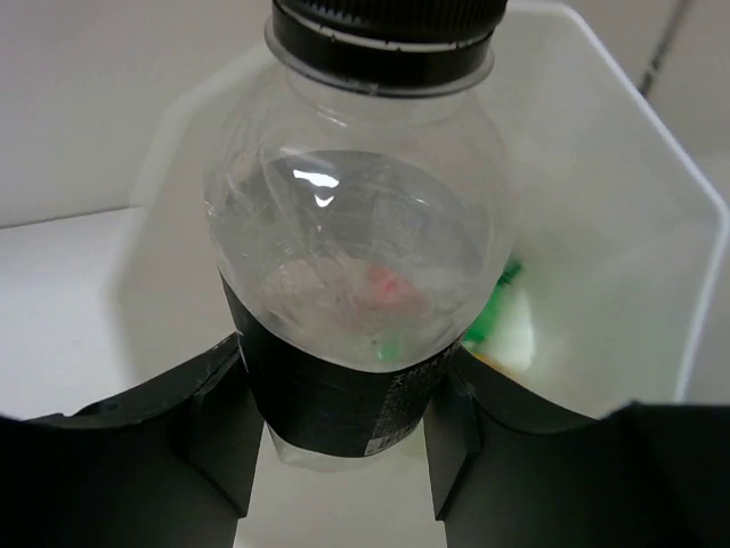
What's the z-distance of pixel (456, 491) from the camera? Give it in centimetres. 8.9 centimeters
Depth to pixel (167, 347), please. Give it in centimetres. 51.6 centimeters
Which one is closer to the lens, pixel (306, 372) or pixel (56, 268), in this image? Pixel (306, 372)
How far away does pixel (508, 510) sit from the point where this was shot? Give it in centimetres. 6.4 centimeters
